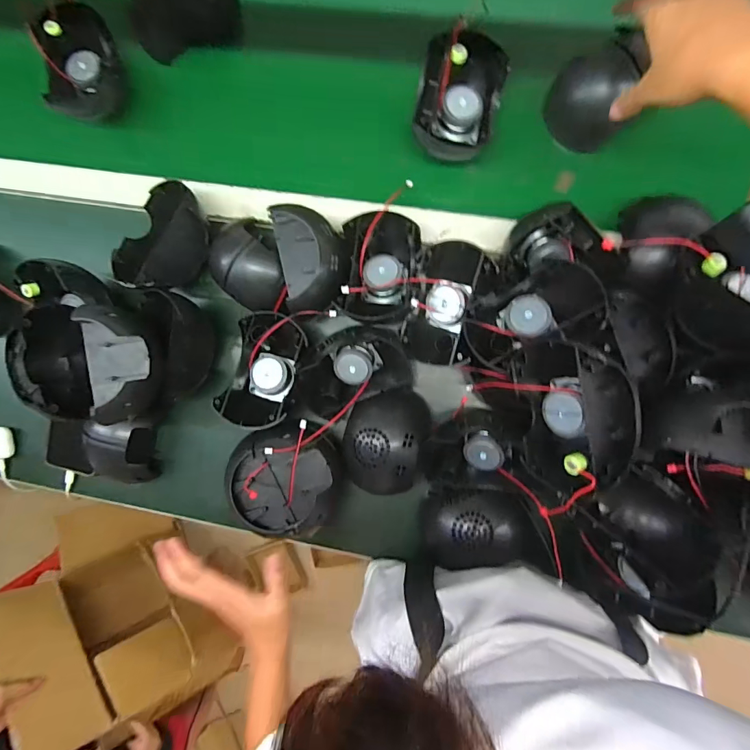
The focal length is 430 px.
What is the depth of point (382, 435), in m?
0.459
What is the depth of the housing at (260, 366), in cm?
49.9
